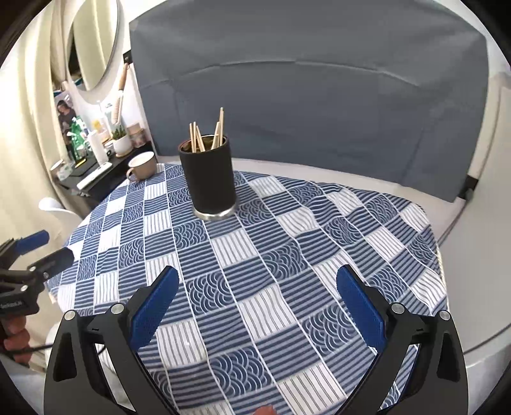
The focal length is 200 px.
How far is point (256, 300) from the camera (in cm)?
29.5
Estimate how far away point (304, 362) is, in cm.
21.3
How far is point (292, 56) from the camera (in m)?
0.361
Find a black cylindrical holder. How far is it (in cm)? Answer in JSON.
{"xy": [208, 170], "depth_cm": 36.3}
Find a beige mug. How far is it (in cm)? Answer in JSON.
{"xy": [142, 164], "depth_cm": 55.6}
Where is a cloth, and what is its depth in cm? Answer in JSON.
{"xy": [256, 327], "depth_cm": 26.0}
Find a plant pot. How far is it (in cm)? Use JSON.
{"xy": [123, 146], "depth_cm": 61.5}
